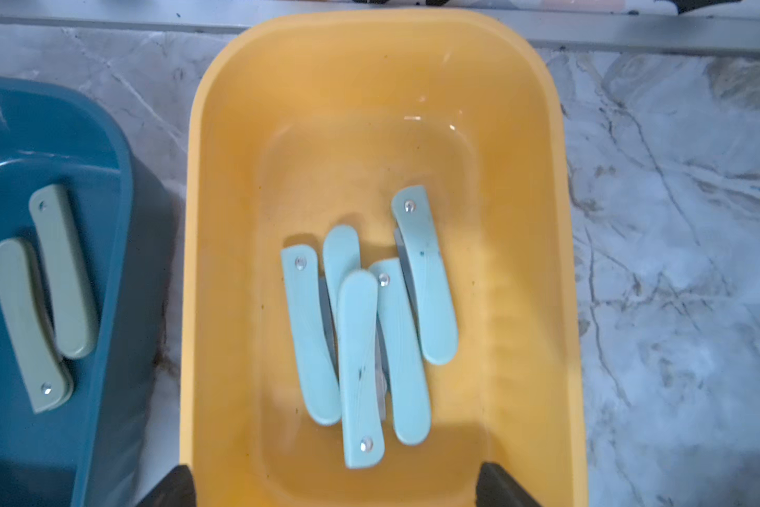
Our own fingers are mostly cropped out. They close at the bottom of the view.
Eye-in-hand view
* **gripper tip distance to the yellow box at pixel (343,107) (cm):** 19
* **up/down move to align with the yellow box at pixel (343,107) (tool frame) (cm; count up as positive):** 8
